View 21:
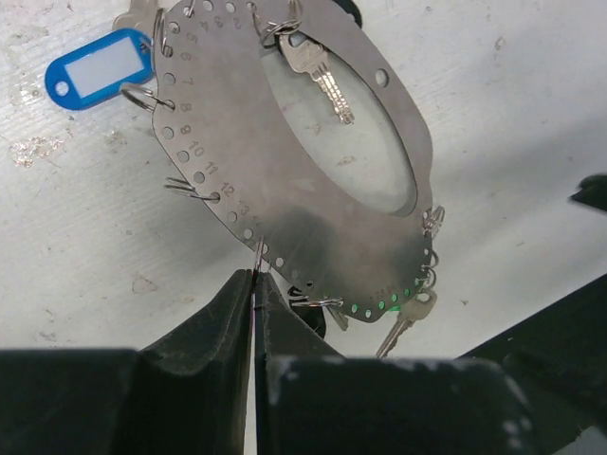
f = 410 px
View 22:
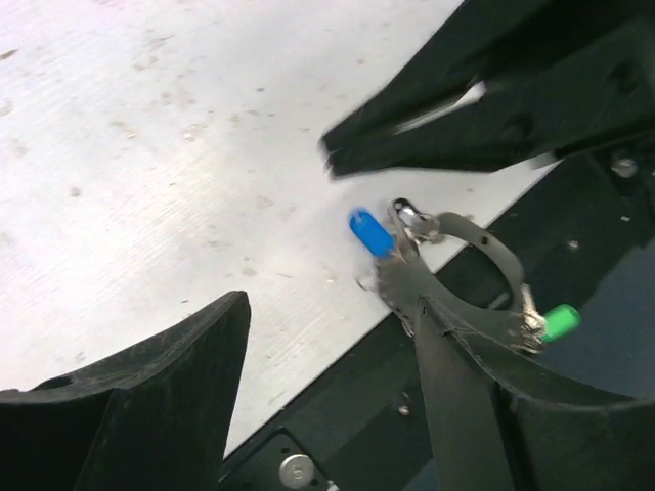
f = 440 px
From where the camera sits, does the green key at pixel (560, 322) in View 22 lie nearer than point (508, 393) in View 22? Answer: no
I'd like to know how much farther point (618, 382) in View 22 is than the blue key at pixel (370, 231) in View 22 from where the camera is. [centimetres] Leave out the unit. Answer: 7.8
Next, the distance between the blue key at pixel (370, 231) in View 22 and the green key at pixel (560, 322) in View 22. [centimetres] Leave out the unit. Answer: 21.7
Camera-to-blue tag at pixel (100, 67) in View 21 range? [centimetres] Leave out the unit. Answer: 16.8
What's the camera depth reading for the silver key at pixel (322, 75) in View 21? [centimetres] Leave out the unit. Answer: 19.2
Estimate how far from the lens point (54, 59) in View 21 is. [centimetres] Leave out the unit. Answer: 16.3
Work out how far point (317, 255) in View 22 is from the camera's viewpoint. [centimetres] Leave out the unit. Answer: 38.5
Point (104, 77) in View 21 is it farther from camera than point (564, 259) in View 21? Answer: no
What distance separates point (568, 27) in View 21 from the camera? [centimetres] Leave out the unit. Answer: 23.5
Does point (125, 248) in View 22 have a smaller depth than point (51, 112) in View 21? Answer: no
